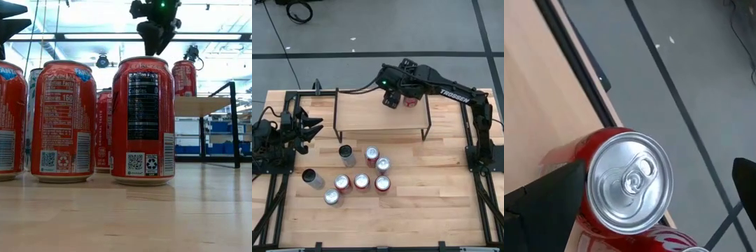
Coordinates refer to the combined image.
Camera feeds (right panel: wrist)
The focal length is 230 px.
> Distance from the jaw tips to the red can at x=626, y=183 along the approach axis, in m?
About 0.008 metres.
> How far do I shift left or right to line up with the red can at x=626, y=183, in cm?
Left 1.8 centimetres.
